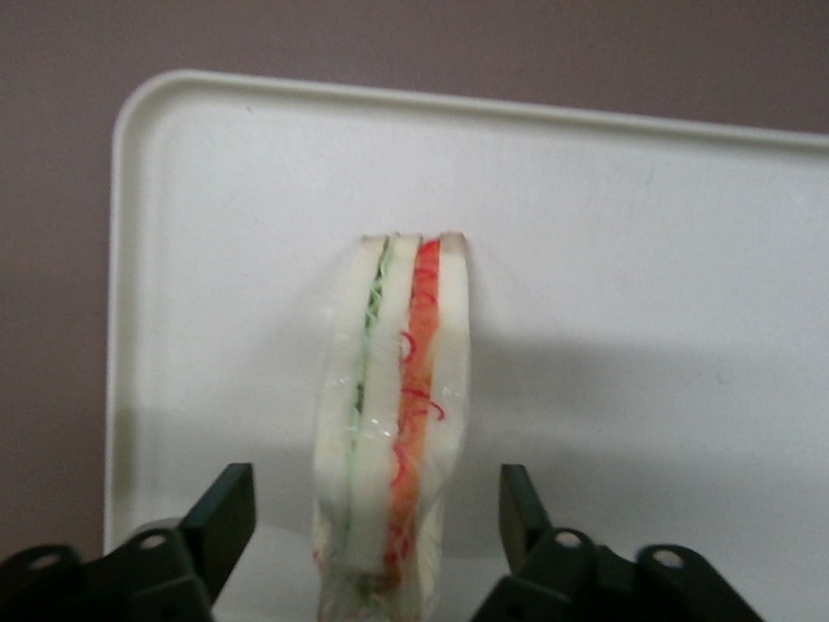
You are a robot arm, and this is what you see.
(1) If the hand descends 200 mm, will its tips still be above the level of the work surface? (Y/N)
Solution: N.
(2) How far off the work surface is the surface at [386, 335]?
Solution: 60 mm.
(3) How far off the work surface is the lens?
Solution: 230 mm.
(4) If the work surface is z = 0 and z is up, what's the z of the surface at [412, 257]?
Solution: 31 mm.
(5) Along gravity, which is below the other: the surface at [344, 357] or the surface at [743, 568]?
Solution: The surface at [743, 568].
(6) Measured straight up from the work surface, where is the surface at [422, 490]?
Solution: 83 mm.
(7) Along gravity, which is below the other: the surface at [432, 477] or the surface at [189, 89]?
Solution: The surface at [189, 89].
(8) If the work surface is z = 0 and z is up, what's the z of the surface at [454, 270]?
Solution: 36 mm.
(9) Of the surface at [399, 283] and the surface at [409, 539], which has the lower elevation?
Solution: The surface at [399, 283].
